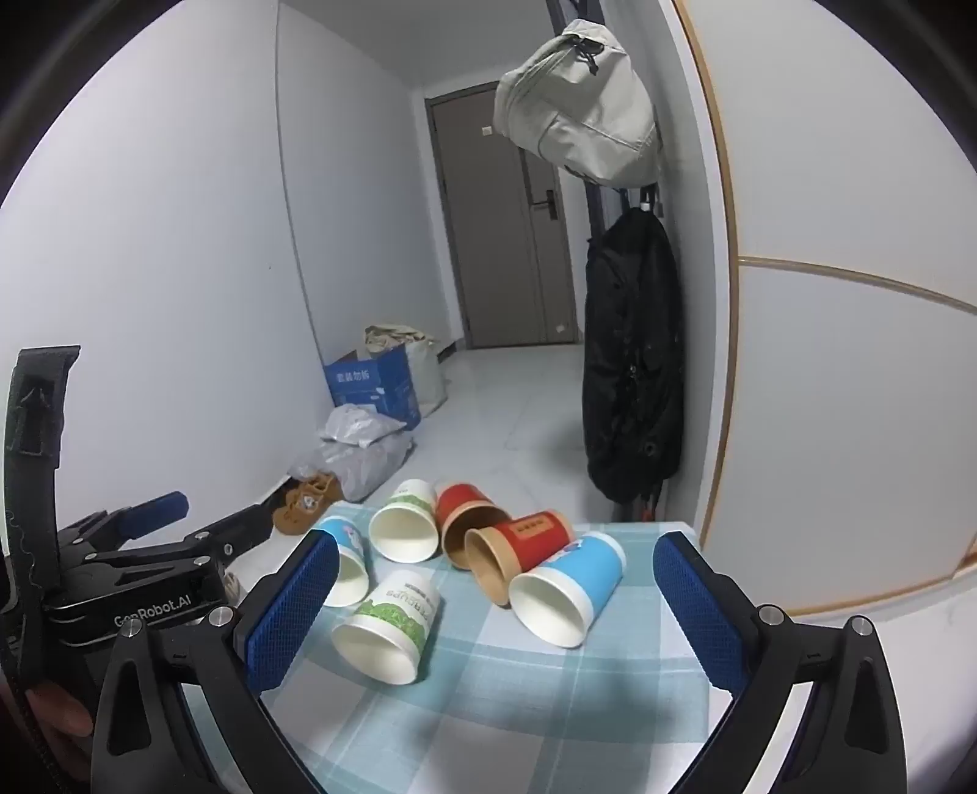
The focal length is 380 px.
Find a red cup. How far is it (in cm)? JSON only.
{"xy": [463, 508], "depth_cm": 33.8}
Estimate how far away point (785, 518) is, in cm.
38.0
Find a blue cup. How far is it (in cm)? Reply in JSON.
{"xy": [544, 608], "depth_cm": 27.9}
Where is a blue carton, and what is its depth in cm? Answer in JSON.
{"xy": [378, 382], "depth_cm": 143.6}
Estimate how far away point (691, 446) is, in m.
0.470
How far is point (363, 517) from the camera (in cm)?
45.1
